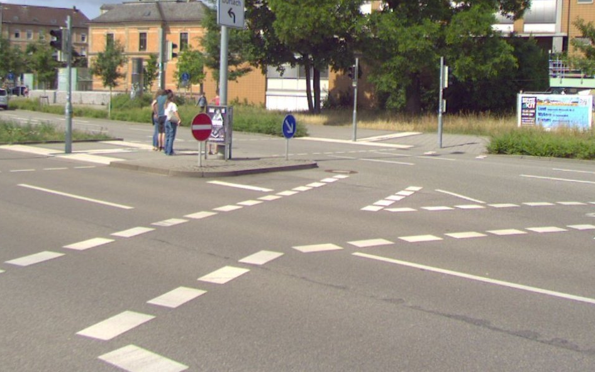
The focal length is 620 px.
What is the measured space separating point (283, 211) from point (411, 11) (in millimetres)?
27767

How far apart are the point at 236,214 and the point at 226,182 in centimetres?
329

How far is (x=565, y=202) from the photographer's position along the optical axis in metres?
10.4

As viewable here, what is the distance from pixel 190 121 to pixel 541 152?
13.8 metres

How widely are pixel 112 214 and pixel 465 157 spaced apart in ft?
47.9

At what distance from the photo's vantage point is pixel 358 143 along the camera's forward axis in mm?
25449

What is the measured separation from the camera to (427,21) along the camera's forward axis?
106 feet

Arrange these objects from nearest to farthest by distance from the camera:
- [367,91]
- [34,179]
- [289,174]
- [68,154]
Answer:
[34,179]
[289,174]
[68,154]
[367,91]

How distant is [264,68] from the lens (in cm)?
4266

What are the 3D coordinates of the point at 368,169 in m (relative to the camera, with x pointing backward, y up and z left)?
(-14.56, 0.37, -1.67)

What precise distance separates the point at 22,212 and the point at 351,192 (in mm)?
5386

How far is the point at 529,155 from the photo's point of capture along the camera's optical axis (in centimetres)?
2160

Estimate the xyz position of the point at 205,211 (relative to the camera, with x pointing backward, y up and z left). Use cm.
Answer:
(-828, -32, 121)

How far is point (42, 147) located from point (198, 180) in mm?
7395

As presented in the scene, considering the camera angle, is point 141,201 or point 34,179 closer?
point 141,201

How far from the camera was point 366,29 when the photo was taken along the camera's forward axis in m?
32.0

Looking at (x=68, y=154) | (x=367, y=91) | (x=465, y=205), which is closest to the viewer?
(x=465, y=205)

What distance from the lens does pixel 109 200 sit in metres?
8.87

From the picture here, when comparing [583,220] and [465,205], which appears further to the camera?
[465,205]

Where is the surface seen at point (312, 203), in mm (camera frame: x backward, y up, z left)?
(-9408, -243, -233)

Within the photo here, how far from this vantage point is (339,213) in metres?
8.56

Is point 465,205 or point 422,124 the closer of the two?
point 465,205

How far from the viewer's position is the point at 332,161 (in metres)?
16.5
